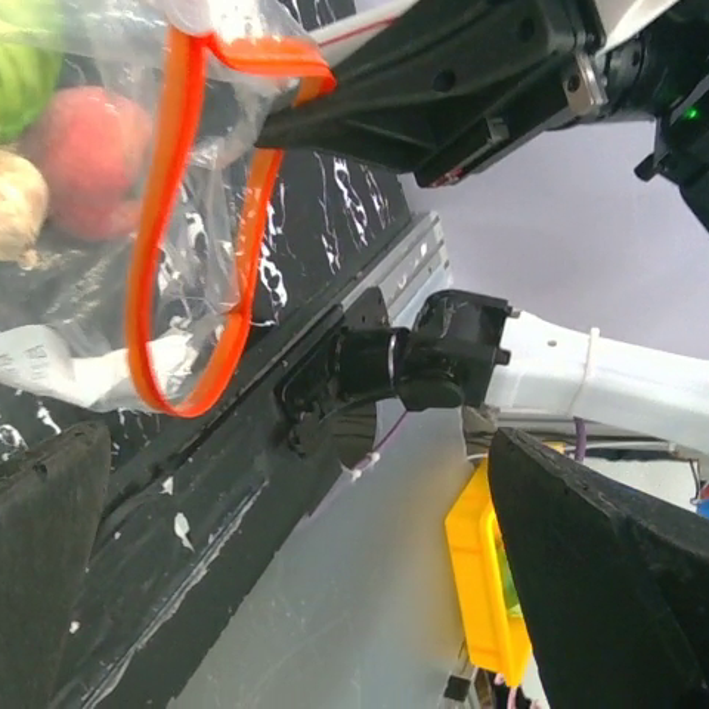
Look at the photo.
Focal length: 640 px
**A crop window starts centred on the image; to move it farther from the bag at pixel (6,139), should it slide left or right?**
Right

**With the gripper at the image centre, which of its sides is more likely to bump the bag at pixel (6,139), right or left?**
Left

